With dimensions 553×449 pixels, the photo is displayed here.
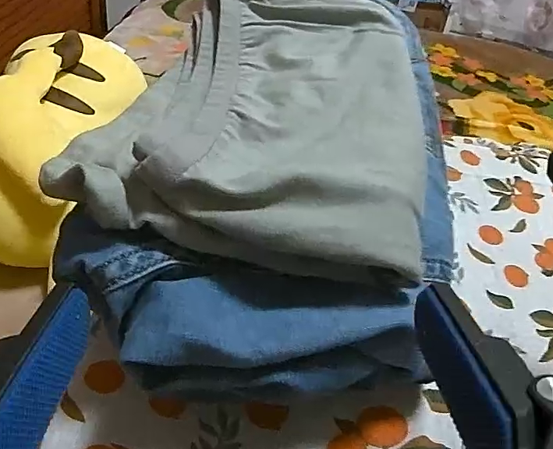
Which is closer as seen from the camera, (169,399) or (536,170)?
(169,399)

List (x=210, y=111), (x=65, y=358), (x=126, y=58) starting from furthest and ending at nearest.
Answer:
(x=126, y=58) → (x=210, y=111) → (x=65, y=358)

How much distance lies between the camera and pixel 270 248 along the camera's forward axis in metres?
0.182

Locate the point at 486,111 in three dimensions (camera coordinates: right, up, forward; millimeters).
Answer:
(483, 247, 1014)

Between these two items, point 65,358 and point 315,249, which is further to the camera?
point 315,249

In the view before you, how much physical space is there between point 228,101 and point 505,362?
0.609 feet

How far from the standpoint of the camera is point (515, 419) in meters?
0.070

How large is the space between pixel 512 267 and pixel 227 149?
231 mm

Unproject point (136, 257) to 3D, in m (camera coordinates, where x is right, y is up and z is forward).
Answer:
(-0.054, -0.013, 0.183)

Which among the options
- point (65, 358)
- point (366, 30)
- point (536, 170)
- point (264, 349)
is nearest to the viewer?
point (65, 358)

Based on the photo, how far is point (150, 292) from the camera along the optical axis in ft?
0.602

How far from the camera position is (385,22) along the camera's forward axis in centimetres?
29.2

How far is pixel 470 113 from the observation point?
39.33 inches

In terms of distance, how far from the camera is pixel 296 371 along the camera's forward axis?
0.601 ft

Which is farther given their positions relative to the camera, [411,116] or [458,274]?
[458,274]

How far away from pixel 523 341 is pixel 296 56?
22.4 centimetres

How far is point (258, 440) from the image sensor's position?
0.223 metres

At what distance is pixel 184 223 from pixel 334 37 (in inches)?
6.52

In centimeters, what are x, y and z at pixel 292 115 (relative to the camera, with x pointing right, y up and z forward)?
(0.8, 5.2, 22.9)

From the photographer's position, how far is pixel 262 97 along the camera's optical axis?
0.239m

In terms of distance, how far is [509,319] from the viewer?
0.930 ft

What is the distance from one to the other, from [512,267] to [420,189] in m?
0.158

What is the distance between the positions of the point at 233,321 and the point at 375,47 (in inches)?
7.35
